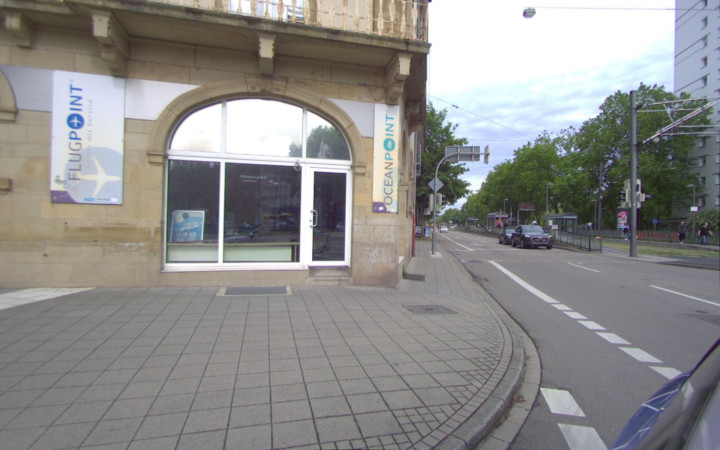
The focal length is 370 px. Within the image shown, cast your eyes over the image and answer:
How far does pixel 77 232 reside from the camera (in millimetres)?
6552

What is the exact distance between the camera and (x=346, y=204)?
7922mm

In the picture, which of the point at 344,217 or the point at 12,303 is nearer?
the point at 12,303

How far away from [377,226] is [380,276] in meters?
1.02

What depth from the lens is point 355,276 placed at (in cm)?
773

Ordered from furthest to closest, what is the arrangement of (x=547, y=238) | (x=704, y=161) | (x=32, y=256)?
(x=704, y=161)
(x=547, y=238)
(x=32, y=256)

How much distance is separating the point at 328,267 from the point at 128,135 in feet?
14.6

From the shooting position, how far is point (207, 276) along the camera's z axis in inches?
277

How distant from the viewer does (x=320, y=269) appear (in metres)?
7.78

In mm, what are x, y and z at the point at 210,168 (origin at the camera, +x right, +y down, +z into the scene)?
(-4774, -1656, 12332)

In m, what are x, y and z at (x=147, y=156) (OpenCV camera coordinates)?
(-3.80, -1.13, 6.81)

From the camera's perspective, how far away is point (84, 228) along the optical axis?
259 inches

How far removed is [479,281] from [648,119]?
54233mm

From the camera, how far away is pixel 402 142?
28.6 ft

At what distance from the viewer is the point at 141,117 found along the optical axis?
6.76m

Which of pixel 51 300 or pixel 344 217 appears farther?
pixel 344 217

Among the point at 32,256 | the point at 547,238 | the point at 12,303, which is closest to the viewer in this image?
the point at 12,303

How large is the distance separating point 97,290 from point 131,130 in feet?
9.14

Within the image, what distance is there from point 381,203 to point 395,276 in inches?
60.7

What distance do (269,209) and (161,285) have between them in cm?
560

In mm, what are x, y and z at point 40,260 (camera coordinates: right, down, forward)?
(-5425, 660, 6420)

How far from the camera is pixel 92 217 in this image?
662 cm

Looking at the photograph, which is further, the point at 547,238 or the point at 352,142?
the point at 547,238
